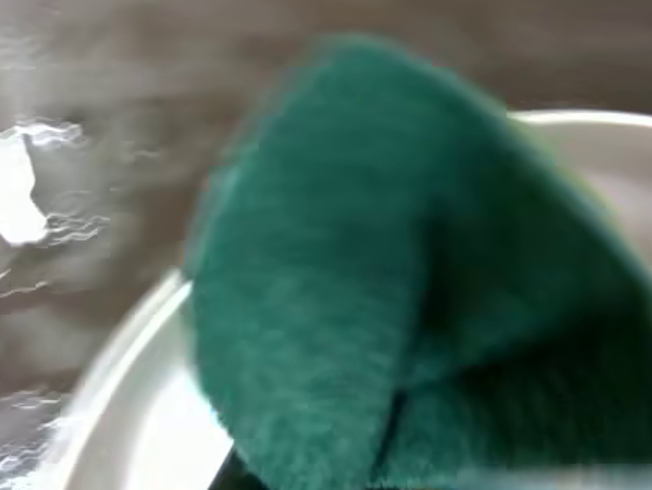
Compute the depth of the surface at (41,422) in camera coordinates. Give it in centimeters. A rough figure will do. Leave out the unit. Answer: 10
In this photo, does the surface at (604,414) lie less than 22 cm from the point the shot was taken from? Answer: yep
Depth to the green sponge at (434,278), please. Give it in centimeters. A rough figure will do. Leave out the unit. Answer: 11
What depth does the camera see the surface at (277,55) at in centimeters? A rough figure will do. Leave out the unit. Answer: 9
